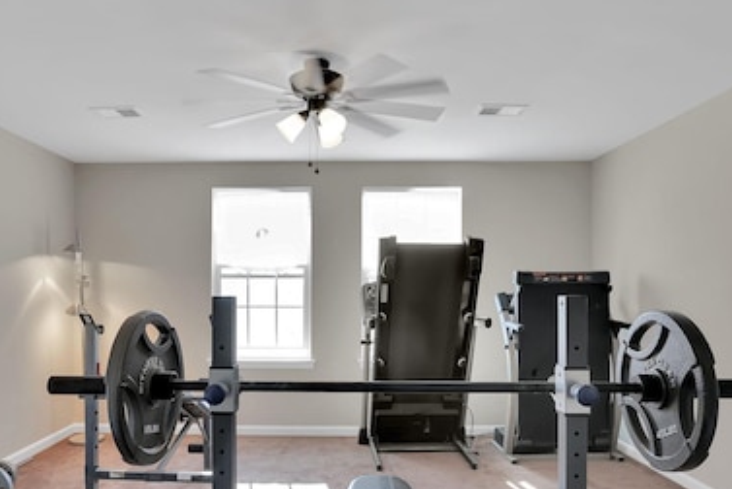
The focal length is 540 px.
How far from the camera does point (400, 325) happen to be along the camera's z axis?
12.9 feet

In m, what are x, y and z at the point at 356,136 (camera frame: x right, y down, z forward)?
(-0.08, -0.76, 3.96)

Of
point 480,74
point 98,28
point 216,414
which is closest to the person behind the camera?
point 216,414

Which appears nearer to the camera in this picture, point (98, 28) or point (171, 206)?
point (98, 28)

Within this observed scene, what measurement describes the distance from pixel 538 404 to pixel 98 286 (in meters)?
3.74

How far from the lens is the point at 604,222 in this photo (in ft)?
14.9

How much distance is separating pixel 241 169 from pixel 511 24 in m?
2.85

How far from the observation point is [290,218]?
15.4 feet

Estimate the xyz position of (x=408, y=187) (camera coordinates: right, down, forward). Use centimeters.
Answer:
(35, -47, 469)

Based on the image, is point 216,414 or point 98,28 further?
point 98,28

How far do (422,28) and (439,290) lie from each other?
6.67ft

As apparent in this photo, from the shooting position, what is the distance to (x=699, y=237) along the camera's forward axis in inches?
133

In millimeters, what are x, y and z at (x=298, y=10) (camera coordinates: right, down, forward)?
(-274, -906, 2189)

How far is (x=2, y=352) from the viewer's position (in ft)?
11.4

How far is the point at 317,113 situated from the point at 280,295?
2.24 m

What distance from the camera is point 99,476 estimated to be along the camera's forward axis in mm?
2610

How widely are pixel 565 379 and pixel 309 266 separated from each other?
11.2 feet

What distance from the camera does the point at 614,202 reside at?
173 inches

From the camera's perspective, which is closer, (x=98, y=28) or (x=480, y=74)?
(x=98, y=28)

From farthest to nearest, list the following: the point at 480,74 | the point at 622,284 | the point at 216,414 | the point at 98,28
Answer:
the point at 622,284, the point at 480,74, the point at 98,28, the point at 216,414

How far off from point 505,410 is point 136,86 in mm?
3641

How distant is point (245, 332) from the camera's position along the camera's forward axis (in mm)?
4600

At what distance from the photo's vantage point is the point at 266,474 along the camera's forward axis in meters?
3.51
